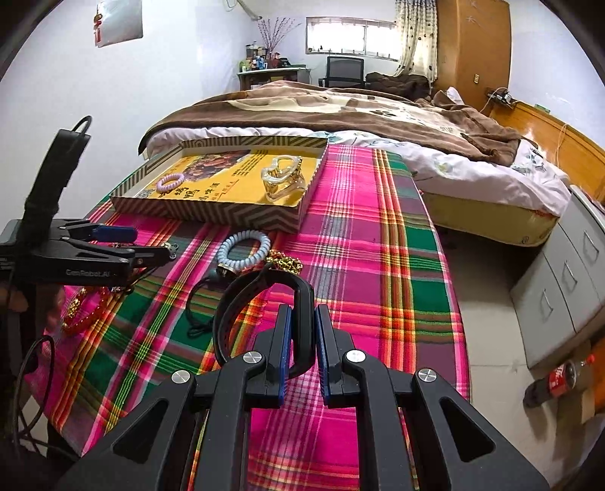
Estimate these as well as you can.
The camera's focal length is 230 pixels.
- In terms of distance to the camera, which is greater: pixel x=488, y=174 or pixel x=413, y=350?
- Pixel x=488, y=174.
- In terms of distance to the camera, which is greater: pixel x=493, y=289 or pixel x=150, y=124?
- Pixel x=150, y=124.
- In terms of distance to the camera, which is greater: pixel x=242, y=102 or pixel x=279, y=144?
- Pixel x=242, y=102.
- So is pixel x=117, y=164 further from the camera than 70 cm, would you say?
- Yes.
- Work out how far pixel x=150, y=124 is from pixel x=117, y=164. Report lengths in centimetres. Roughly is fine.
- About 41 cm.
